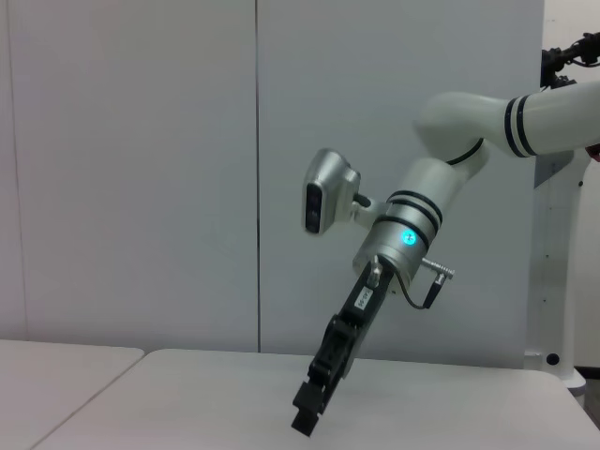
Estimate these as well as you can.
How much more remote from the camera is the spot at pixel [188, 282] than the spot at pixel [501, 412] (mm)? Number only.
204

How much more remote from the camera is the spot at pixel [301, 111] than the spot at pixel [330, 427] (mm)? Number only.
178

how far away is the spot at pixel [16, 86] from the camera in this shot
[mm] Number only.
832

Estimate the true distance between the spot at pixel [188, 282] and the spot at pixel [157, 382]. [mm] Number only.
169

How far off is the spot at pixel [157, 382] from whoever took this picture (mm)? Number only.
731

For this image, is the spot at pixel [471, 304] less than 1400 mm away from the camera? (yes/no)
yes

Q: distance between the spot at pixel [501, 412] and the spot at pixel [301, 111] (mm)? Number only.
453

